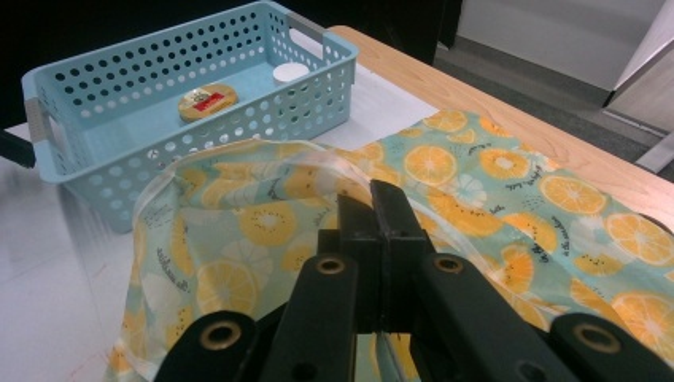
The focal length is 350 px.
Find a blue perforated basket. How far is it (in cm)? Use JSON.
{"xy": [48, 96], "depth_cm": 36.1}
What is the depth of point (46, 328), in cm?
25.8
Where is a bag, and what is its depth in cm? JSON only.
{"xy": [493, 167], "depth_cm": 32.9}
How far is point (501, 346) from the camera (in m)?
0.05
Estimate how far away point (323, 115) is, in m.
0.37
